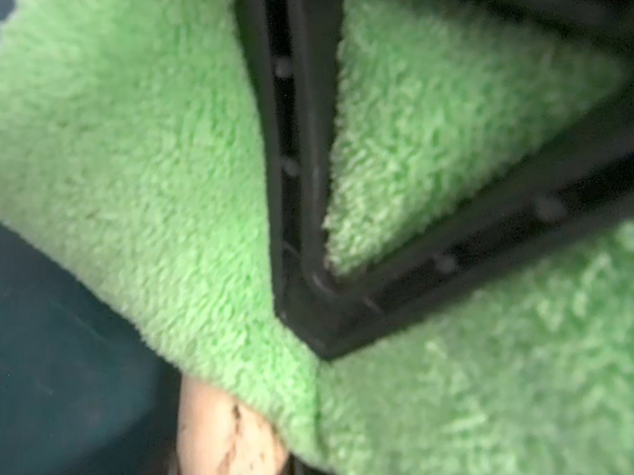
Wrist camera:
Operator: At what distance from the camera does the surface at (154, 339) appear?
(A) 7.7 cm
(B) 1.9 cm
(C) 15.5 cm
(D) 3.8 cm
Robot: (A)
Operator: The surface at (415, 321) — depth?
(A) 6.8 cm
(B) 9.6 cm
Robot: (A)
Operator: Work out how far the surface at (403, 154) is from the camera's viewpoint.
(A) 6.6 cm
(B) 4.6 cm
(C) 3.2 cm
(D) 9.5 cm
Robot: (A)
